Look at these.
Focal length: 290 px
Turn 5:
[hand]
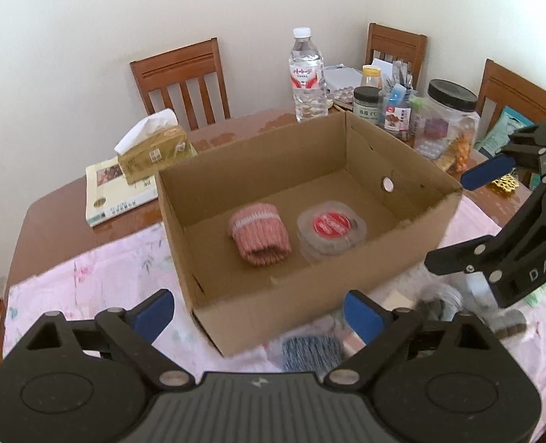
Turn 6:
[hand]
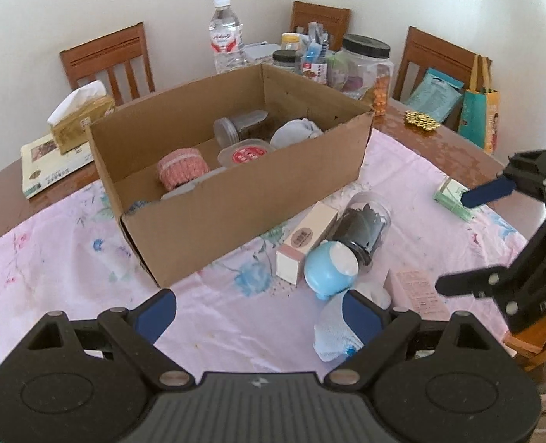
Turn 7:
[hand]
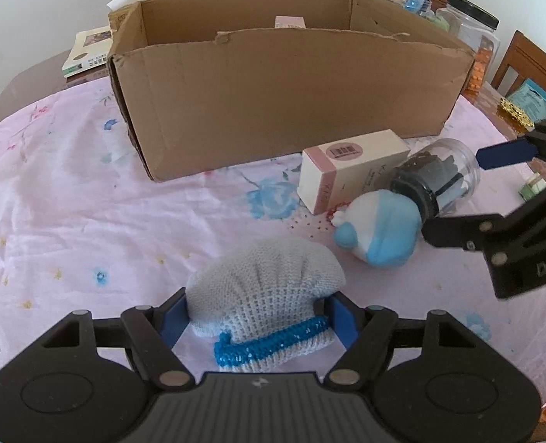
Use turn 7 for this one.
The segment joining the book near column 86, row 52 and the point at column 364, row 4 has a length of 17.6 in.
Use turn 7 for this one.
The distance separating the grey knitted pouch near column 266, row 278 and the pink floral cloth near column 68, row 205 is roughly 7.0 in.
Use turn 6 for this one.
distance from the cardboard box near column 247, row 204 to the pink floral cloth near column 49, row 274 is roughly 10.1 in
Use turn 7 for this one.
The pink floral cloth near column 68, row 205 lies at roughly 7.5 in from the camera.
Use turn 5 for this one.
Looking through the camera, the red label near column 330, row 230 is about 12.9 in away.
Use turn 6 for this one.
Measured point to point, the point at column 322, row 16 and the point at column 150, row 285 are 58.6 in apart.
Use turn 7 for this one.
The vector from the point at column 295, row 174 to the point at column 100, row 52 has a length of 16.0 in.
